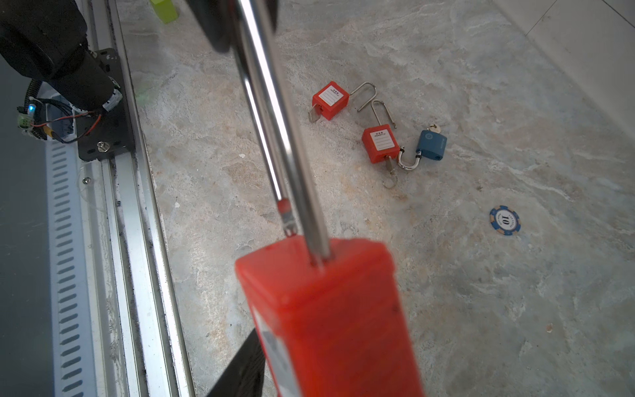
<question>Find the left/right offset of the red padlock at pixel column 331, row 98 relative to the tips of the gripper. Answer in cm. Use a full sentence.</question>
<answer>With respect to the gripper tips, the lateral displacement of the red padlock at pixel column 331, row 98 is 4.4 cm to the right.</answer>
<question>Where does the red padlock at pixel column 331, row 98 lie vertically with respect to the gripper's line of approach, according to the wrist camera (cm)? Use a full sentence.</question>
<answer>The vertical component of the red padlock at pixel column 331, row 98's offset from the gripper axis, in the wrist image, is 8.1 cm up.</answer>
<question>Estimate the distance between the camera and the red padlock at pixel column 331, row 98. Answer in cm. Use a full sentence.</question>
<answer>Measured from the camera, the red padlock at pixel column 331, row 98 is 34.4 cm away.</answer>
